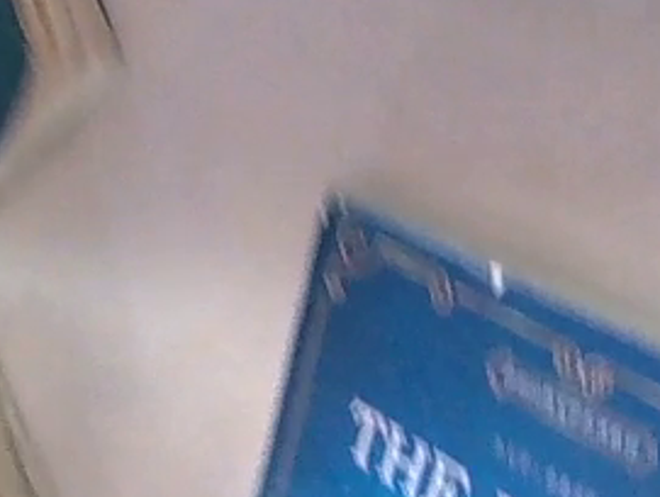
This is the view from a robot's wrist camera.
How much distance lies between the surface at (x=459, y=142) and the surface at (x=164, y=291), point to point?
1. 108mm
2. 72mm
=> 1
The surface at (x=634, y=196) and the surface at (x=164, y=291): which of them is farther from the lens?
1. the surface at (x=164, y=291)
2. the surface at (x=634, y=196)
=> 1
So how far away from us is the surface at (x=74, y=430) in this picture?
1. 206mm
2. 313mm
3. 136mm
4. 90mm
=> 2
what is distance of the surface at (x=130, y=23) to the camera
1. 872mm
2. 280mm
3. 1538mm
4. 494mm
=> 2
